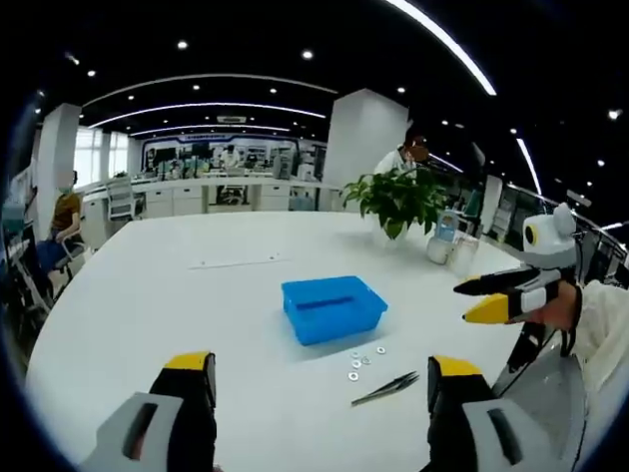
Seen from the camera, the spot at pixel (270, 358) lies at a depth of 11 inches.
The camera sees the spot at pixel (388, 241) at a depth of 30 inches.
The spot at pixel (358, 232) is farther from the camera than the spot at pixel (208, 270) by 18 inches.
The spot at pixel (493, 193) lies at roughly 142 inches from the camera.
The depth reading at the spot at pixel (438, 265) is 27 inches.
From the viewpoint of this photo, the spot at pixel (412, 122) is 124 inches away.
